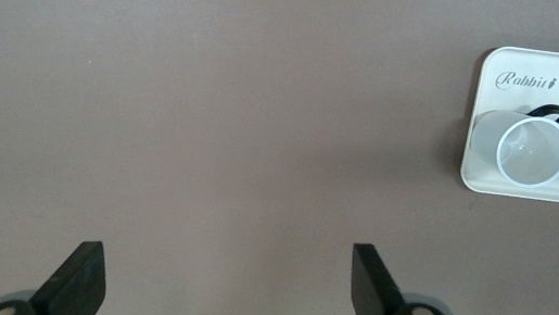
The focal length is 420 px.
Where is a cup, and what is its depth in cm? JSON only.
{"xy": [526, 146], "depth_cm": 62.5}
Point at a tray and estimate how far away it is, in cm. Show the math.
Position in the image: (522, 80)
Edge pixels: (527, 198), (546, 51)
Apparent span = sqrt((546 - 527)^2 + (198 - 51)^2) = 148 px
Real span: about 22.3 cm
Depth = focal length * real span / apparent span = 420 * 22.3 / 148 = 63.3 cm
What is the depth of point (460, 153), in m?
0.638
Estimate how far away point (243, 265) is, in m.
0.675
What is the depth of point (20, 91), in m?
0.642
